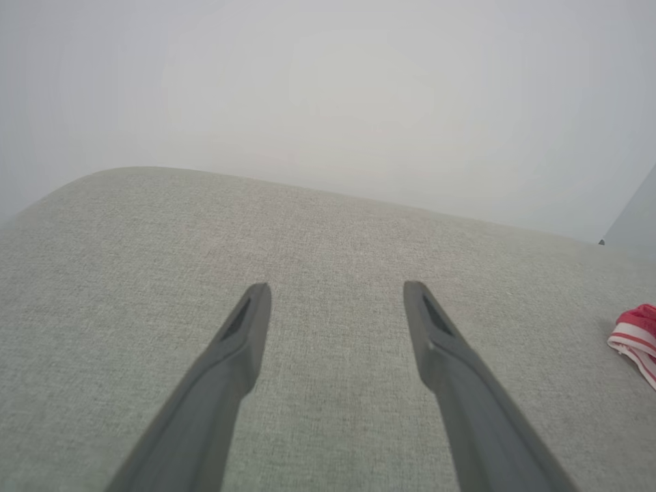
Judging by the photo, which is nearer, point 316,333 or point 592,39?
point 316,333

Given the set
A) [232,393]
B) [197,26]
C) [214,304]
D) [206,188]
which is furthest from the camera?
[197,26]

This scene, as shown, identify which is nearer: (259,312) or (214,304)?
(259,312)

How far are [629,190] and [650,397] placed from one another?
1.930 ft

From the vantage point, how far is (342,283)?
0.266 metres

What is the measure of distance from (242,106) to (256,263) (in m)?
0.433

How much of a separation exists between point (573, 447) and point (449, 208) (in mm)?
542

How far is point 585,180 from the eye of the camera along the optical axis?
613mm

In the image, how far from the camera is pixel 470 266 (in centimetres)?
30.8

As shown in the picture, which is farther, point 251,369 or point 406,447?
point 406,447

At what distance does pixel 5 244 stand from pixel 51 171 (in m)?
0.572

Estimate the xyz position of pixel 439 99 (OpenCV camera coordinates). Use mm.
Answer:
(193, -255, 561)

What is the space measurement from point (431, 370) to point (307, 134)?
1.946 feet

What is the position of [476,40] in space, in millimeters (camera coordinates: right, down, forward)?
(237, -328, 505)

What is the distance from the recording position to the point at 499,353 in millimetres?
226

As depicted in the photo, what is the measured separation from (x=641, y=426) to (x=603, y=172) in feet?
1.907

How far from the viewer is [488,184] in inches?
25.12

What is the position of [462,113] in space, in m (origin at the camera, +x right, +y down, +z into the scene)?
(0.238, -0.234, 0.569)

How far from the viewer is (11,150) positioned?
707mm

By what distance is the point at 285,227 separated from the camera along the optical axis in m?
0.331

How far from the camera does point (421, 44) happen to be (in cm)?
51.7

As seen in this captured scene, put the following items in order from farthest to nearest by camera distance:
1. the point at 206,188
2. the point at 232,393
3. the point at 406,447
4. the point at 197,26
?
the point at 197,26 → the point at 206,188 → the point at 406,447 → the point at 232,393

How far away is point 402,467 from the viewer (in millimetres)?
166
